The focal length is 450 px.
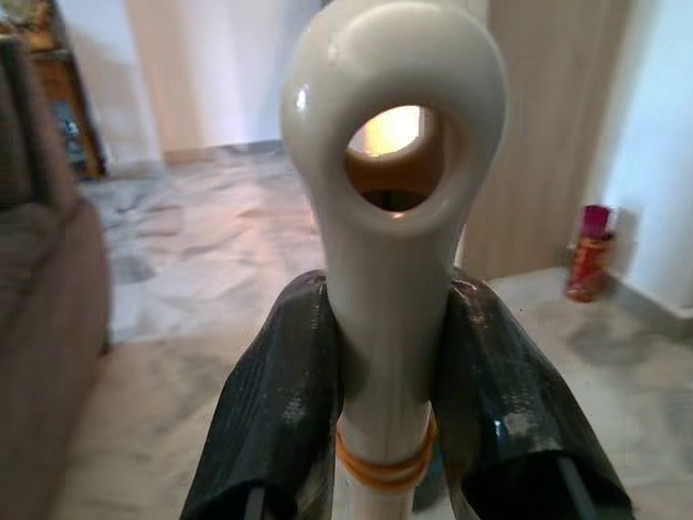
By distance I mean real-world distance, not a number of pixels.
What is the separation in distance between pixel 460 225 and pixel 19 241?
1.027 meters

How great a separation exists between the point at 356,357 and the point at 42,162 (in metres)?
1.136

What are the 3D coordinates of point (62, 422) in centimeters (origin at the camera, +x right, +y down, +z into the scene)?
(-56.0, 32.1, 88.4)

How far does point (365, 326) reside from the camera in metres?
0.073

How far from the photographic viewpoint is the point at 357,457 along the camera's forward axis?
3.94 inches

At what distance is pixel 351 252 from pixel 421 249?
0.010 m

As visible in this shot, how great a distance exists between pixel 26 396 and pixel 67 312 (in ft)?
0.568

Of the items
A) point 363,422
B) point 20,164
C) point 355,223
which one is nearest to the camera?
point 355,223

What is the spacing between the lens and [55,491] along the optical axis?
919mm

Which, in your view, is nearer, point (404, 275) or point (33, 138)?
point (404, 275)

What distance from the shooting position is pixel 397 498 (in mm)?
112

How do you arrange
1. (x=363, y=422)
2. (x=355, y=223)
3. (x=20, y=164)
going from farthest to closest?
(x=20, y=164) → (x=363, y=422) → (x=355, y=223)

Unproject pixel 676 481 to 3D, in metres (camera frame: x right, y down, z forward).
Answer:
(0.661, 0.444, 0.894)

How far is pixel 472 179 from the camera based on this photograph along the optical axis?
63mm

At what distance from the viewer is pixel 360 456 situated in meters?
0.100

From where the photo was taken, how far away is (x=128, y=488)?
0.928 metres

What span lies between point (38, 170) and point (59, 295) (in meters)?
0.281

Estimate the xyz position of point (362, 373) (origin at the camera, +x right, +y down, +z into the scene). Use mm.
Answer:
(3, 20, 80)

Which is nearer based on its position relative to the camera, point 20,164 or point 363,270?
point 363,270

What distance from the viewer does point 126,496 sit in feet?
2.997

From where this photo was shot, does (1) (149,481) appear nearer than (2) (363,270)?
No

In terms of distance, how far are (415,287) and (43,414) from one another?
1.021m

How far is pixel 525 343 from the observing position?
0.070m
